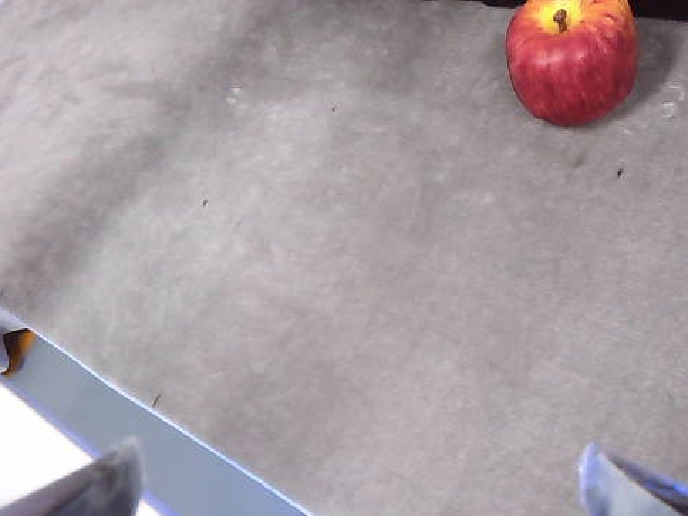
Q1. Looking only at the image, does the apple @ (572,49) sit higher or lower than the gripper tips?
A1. The apple @ (572,49) is higher in the image.

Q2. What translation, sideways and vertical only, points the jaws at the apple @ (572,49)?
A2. Shift 107 millimetres right and 92 millimetres up.

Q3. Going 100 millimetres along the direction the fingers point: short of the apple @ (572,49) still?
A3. yes

